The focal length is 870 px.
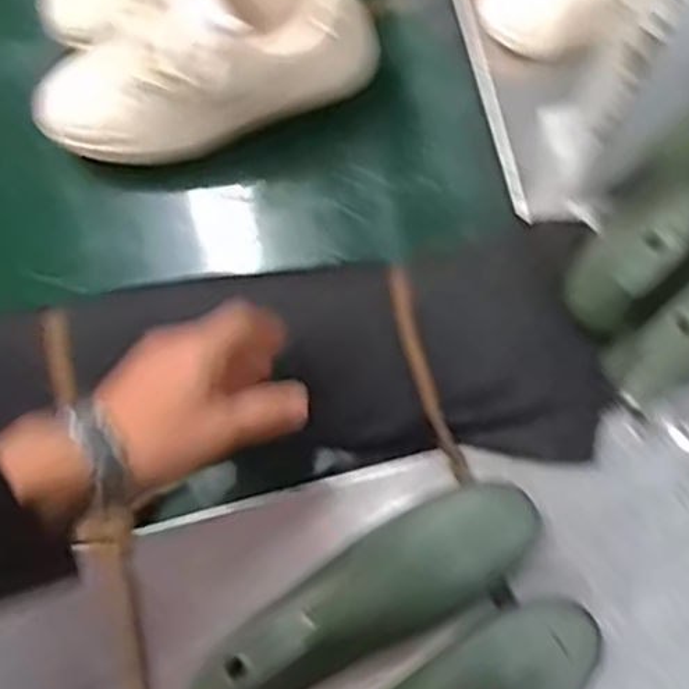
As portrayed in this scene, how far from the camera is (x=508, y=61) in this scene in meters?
0.693

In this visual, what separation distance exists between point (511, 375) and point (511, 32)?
284mm

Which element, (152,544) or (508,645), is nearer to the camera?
(508,645)

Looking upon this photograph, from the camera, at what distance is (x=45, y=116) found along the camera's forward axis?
27.52 inches

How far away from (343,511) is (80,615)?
0.654 feet

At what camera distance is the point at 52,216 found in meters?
0.815

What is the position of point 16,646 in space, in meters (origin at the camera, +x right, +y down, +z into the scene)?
(-0.228, 0.213, 0.662)

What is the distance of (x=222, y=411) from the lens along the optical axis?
49.6 centimetres

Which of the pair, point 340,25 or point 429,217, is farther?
point 429,217

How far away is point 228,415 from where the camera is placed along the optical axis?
498 mm

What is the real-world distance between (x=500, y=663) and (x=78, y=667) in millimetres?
301

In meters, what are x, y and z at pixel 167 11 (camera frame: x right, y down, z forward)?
(-0.129, -0.249, 0.656)

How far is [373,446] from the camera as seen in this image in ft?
2.120

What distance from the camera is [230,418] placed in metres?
0.499

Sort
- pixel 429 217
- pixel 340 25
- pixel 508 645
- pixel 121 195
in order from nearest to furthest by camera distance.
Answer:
1. pixel 508 645
2. pixel 340 25
3. pixel 429 217
4. pixel 121 195

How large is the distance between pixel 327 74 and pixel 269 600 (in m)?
0.394

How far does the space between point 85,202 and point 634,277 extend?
0.501m

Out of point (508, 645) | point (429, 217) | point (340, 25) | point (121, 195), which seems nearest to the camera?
point (508, 645)

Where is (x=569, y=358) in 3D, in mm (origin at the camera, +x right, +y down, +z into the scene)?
(166, 10, 619)

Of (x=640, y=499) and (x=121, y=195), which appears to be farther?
(x=121, y=195)

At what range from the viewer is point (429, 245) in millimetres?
703

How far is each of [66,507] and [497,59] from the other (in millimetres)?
473

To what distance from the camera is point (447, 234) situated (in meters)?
0.698
